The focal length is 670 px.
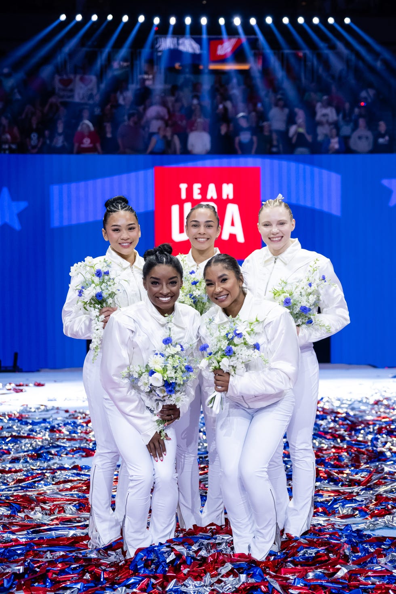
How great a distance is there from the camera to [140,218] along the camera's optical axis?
34.0ft

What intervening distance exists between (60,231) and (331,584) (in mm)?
8052

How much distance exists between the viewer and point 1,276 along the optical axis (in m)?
10.2

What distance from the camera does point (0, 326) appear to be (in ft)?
33.4

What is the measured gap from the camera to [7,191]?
10.2 m

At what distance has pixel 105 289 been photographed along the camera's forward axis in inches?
143

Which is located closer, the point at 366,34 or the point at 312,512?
the point at 312,512

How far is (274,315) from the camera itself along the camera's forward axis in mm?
3375

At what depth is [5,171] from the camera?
10.1m

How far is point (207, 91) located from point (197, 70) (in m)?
0.51

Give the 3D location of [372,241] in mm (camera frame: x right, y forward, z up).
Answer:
(2780, 10617, 886)

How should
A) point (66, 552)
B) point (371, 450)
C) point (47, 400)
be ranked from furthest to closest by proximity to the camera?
point (47, 400) > point (371, 450) > point (66, 552)

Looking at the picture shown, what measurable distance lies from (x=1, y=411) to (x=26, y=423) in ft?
2.38

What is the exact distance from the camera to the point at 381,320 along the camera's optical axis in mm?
10625

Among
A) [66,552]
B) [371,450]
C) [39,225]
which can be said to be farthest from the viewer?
[39,225]

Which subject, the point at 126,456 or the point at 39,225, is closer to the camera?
the point at 126,456

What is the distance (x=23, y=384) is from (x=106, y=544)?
5.74m

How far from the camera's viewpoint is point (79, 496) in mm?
4477

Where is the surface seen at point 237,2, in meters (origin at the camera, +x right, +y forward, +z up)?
(0.75, 12.48, 5.53)

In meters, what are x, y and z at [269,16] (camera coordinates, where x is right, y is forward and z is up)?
(1.28, 11.99, 5.05)

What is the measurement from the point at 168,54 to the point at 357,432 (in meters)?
8.15

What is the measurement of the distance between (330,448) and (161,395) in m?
2.78

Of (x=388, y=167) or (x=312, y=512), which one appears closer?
(x=312, y=512)
